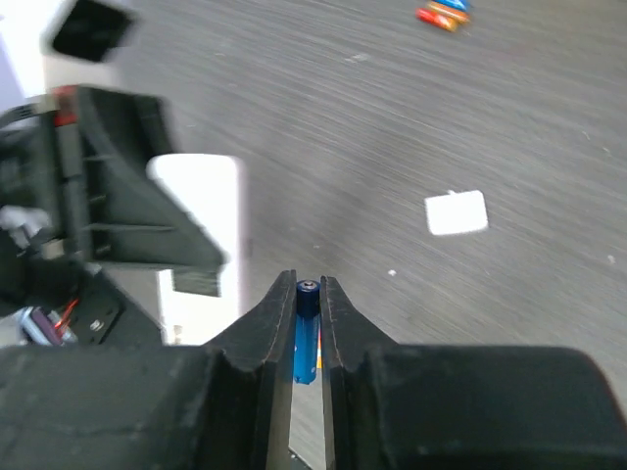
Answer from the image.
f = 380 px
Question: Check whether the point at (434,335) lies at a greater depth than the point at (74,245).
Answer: yes

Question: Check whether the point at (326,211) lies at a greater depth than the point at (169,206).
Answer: yes

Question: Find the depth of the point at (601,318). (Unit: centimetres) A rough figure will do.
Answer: 29

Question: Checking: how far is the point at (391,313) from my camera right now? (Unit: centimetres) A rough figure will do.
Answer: 35

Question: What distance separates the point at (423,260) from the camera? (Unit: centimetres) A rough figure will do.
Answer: 35

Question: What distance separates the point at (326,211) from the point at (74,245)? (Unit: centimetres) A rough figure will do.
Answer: 23

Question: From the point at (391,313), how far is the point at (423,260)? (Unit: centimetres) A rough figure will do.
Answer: 6

